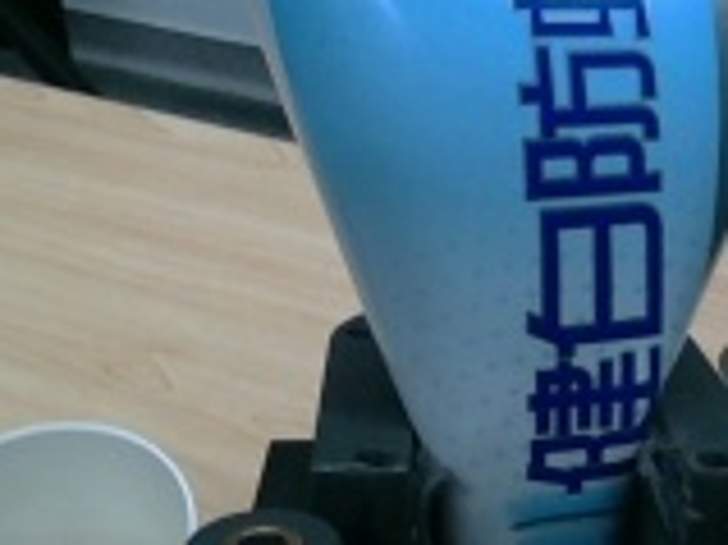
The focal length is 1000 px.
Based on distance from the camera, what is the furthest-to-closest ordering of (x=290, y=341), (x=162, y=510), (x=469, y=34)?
(x=290, y=341), (x=162, y=510), (x=469, y=34)

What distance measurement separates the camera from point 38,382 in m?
0.411

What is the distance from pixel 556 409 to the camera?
7.7 centimetres

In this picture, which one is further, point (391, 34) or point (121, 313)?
point (121, 313)

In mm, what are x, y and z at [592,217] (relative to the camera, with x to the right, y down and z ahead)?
(17, -4, 72)

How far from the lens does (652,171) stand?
7.2 cm

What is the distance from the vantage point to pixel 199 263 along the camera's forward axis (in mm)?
472

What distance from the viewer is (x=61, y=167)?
53.6 cm

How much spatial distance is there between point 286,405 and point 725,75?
342mm

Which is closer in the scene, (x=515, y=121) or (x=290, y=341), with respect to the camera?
(x=515, y=121)

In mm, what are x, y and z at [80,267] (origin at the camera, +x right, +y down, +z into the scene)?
(-131, -2, 470)

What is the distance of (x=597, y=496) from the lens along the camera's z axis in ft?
0.263

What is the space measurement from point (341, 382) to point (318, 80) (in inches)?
1.13

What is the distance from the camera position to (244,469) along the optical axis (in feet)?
1.232

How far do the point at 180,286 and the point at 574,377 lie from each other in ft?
1.295

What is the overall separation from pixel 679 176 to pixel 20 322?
406mm

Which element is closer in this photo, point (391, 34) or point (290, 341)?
point (391, 34)

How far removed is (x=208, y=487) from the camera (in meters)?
0.369

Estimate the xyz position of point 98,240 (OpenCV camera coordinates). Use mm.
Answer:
(-127, -15, 487)

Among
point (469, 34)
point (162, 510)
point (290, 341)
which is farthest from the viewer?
point (290, 341)

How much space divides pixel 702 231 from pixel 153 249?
16.73 inches

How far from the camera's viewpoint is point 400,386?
82mm

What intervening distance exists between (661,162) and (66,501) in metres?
0.234
